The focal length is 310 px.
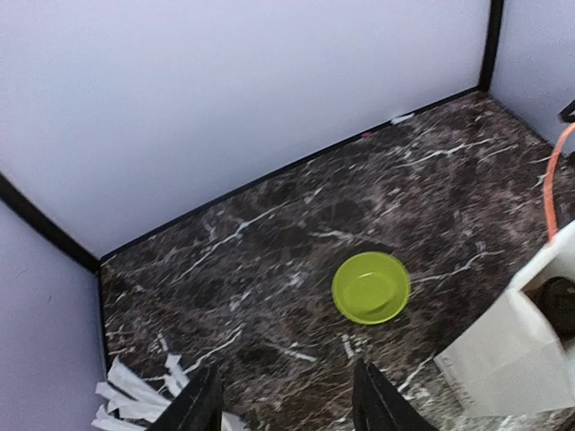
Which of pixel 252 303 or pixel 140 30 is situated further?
pixel 252 303

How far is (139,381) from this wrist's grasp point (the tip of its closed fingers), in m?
0.243

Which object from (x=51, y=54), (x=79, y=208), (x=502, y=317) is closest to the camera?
(x=502, y=317)

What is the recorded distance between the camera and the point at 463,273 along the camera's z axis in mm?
447

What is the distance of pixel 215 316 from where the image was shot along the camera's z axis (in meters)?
0.507

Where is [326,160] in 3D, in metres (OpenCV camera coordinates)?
(0.102, -0.123, 0.661)

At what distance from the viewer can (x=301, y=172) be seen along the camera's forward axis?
25.80 inches

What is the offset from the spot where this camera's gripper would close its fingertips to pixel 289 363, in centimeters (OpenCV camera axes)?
(1.2, 16.9, 34.2)

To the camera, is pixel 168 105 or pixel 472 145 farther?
pixel 472 145

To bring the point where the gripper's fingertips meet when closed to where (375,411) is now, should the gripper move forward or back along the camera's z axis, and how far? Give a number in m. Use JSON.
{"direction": "back", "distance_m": 0.029}

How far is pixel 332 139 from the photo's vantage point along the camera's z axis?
27.38 inches

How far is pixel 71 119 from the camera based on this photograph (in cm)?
42.9

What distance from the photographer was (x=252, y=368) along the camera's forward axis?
1.444ft

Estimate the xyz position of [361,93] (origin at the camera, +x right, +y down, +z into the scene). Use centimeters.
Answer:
(18.1, -27.2, 63.0)

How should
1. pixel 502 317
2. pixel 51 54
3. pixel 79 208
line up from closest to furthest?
1. pixel 502 317
2. pixel 51 54
3. pixel 79 208

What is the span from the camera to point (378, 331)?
43.1 centimetres

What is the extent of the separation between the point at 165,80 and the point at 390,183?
0.461 metres

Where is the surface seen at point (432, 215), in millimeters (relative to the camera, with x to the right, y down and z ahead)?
(283, -3, 524)

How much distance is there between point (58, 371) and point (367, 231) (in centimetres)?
61.7

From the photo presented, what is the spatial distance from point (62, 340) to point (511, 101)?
48.80 inches

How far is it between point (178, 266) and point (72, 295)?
0.261 m

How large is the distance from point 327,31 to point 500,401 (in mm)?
622

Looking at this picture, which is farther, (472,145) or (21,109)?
(472,145)

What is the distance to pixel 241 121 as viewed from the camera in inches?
22.65

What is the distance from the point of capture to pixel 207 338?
486 mm

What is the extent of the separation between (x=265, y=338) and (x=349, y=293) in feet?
0.498

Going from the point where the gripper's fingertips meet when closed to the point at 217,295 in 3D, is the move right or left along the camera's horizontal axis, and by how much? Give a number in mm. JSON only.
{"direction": "left", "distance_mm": 113}
